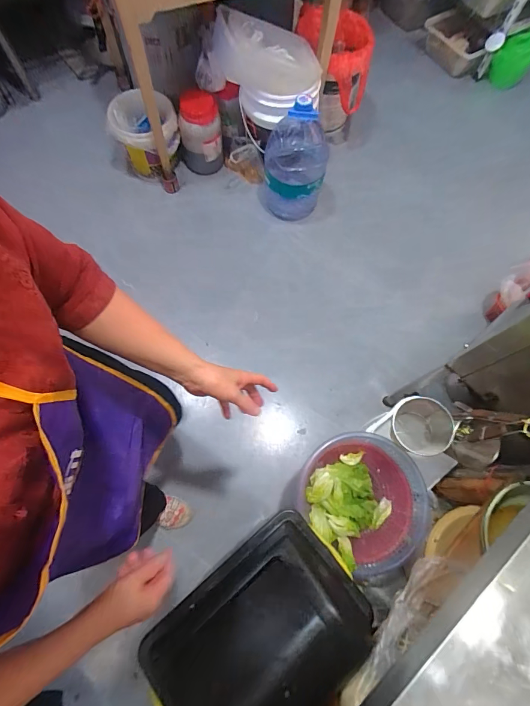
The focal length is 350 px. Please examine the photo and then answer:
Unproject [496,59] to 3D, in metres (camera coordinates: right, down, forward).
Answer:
(1.242, -1.572, 1.883)

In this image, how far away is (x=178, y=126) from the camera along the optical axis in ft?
5.262

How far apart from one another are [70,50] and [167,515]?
8.660 feet

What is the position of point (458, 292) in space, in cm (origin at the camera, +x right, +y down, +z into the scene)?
(85.3, -26.6, 155.0)

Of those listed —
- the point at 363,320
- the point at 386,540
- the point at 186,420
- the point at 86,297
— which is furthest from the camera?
the point at 363,320

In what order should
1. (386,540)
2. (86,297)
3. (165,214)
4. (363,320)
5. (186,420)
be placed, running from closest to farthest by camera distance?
(86,297)
(386,540)
(186,420)
(363,320)
(165,214)

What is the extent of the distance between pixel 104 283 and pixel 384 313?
1.267 m

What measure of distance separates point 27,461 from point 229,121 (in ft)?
5.522

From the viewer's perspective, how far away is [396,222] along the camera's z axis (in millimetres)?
1637

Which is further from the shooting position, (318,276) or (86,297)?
(318,276)

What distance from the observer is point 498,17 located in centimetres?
177.9

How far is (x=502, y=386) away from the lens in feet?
2.571

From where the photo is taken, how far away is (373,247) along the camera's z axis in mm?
1558

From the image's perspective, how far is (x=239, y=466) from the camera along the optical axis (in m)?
1.202

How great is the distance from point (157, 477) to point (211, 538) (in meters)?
0.261

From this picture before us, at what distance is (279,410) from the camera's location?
1.245 metres

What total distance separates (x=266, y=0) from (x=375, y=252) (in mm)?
1111

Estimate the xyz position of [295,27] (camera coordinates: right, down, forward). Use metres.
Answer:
(0.141, -1.489, 1.609)

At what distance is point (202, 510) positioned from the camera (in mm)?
1143

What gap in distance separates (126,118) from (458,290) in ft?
5.428

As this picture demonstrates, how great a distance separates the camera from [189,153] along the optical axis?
164.8 cm

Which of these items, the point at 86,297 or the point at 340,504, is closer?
the point at 86,297

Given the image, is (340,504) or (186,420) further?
(186,420)
